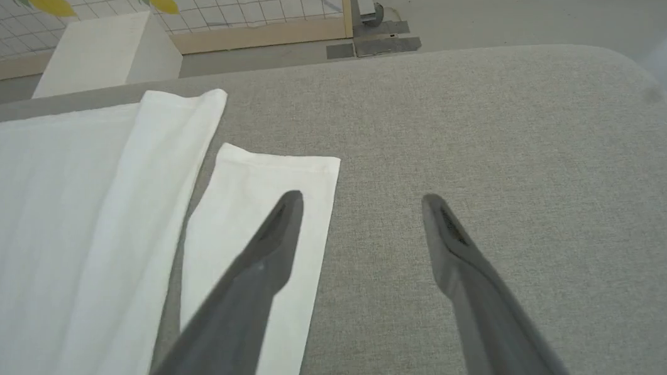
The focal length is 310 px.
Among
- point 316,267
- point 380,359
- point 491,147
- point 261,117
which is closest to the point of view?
point 380,359

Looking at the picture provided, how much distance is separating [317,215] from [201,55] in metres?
0.819

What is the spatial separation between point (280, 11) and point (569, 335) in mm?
814

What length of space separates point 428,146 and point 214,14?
72.6 cm

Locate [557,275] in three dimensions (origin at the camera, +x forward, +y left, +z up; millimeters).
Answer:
(207, -156, -62)

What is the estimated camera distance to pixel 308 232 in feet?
0.766

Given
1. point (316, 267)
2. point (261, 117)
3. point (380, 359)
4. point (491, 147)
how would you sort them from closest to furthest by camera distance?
point (380, 359) < point (316, 267) < point (491, 147) < point (261, 117)

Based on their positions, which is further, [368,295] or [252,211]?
[252,211]

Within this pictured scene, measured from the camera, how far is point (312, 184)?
0.250m

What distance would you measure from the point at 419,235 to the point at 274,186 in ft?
0.390

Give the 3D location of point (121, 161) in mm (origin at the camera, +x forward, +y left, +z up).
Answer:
(275, 183, 22)

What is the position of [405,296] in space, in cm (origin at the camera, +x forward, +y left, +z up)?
(21.0, -4.9, -7.3)

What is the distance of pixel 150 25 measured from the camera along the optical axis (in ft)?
2.392

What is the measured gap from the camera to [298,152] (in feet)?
0.872

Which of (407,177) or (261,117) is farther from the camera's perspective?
(261,117)

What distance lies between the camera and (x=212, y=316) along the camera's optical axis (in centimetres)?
6.5

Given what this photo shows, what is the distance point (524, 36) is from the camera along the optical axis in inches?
29.72

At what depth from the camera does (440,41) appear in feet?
2.554

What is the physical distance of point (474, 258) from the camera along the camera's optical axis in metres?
0.079

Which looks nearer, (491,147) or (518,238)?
(518,238)

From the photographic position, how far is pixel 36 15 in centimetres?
72.6

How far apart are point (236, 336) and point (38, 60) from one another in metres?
1.187

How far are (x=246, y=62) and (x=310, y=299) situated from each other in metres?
0.770
